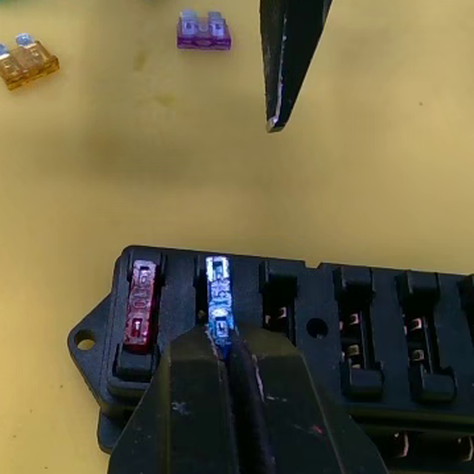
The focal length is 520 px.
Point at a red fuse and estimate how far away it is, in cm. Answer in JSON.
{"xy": [141, 305], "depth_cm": 11.1}
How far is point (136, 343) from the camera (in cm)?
10.7
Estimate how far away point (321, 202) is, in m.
0.153
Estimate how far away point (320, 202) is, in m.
0.153
